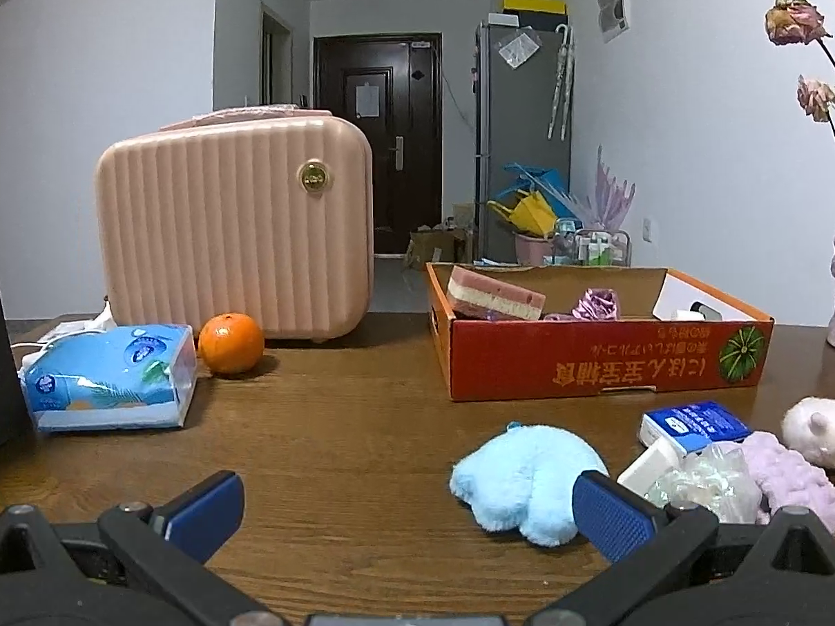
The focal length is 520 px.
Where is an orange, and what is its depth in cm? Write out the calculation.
Pixel: (230, 343)
Opposite edges: (231, 313), (231, 374)
Span in the image = 374 - 313 = 61 px
Real span ≈ 5.8 cm
Distance from the camera = focal length · real span / span in the image = 520 · 5.8 / 61 = 49.4 cm
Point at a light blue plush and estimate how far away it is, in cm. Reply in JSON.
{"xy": [517, 479], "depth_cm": 26.9}
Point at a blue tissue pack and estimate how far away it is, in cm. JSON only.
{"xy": [126, 376], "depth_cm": 35.4}
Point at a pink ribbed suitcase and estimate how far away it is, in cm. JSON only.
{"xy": [248, 215], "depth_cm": 48.8}
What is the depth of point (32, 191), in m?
2.508
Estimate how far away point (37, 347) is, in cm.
53.6
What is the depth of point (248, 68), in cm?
283.7
